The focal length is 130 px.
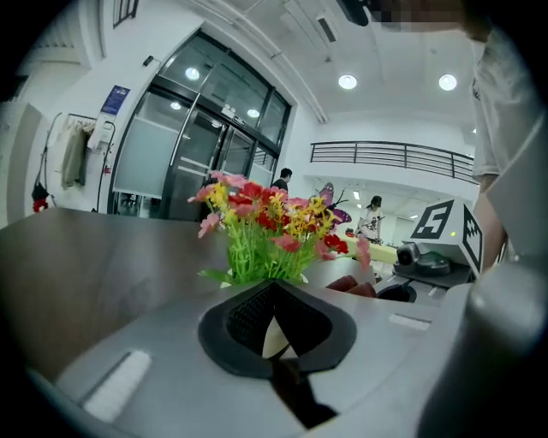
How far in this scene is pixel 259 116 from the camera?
2798mm

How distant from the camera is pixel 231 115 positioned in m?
2.184

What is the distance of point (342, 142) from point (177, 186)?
4490 millimetres

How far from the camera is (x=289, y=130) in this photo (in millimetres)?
3321

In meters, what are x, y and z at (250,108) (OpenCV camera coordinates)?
(-0.553, -2.573, 2.561)

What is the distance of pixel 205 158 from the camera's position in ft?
7.138

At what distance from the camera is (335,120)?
3.712 metres

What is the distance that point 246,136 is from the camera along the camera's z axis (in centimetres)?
262.9

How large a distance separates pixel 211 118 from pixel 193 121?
0.385 metres

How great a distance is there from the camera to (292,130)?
3282mm

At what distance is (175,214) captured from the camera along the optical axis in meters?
1.988

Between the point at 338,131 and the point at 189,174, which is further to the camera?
the point at 338,131

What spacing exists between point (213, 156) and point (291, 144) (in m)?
2.196

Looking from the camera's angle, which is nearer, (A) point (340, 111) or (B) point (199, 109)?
(B) point (199, 109)

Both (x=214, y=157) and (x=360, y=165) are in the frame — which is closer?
(x=214, y=157)

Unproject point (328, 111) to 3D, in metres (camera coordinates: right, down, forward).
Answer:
(1.957, -3.710, 3.690)

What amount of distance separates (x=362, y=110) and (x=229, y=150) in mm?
4430

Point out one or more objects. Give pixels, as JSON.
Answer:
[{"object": "person", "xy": [374, 213]}, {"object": "railed balcony", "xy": [390, 158]}]
